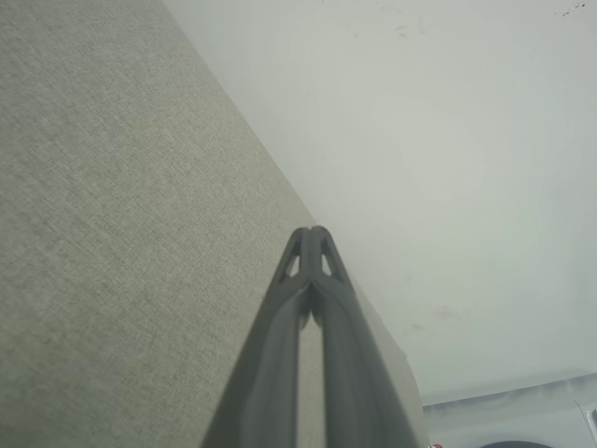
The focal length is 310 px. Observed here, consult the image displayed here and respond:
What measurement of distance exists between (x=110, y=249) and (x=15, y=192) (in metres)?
0.049

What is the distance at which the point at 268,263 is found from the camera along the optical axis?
0.964 ft

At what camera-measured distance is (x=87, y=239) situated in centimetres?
16.6

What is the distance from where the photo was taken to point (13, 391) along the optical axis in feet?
0.407

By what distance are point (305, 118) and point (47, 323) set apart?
20.36 inches

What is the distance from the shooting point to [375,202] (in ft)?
2.165

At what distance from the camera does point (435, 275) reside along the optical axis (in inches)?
29.61

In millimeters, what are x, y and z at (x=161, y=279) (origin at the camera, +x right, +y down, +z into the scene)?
(-83, 33, 194)

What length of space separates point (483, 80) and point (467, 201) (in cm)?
24.4

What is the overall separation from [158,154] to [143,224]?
0.060 metres

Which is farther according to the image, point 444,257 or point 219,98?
point 444,257

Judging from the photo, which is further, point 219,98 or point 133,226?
point 219,98

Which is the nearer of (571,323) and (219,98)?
(219,98)

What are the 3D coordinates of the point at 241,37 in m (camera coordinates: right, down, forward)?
(-0.097, -0.320, 0.516)

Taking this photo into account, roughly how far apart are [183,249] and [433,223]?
23.45 inches

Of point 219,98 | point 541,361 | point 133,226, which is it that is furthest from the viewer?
point 541,361

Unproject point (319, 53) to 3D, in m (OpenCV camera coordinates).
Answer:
(0.036, -0.294, 0.514)

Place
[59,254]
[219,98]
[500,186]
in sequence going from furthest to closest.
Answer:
1. [500,186]
2. [219,98]
3. [59,254]

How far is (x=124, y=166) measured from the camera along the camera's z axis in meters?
0.199

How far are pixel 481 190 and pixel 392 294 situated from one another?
1.140ft

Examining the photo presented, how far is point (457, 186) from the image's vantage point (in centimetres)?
61.5

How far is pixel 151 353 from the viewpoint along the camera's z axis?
17.4cm

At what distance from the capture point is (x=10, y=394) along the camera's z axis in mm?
123
